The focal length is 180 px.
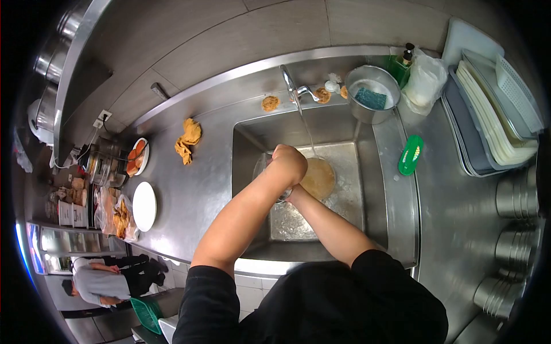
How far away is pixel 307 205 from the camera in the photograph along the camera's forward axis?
0.443 metres

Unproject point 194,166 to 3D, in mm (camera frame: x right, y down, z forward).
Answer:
(-374, -34, 685)

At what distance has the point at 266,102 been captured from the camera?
2.097 feet

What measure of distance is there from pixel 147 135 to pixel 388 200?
1.253 metres

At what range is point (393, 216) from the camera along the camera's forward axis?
0.450 meters

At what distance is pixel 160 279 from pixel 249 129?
8.120ft

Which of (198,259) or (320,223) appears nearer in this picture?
(198,259)

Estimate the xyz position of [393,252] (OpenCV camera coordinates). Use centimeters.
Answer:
(34.2, 24.2, 42.8)

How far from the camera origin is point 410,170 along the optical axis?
427 mm

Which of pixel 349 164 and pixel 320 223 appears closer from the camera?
pixel 320 223

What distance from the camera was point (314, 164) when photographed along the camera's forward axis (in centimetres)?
78.2

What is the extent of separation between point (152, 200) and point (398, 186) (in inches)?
39.20

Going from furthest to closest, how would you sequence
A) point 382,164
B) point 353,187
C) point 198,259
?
1. point 353,187
2. point 382,164
3. point 198,259

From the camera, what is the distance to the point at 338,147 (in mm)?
889

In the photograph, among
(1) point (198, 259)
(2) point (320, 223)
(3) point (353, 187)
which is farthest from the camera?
(3) point (353, 187)

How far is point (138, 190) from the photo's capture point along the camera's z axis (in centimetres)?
69.3

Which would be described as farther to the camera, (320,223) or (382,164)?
(382,164)

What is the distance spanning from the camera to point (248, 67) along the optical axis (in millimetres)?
509

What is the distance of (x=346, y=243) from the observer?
37.1cm

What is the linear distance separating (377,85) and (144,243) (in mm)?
1362

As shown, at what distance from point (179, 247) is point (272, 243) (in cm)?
48.4

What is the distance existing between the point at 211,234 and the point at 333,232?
0.895 ft

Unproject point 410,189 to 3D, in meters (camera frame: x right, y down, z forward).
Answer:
(0.405, 0.048, 0.446)
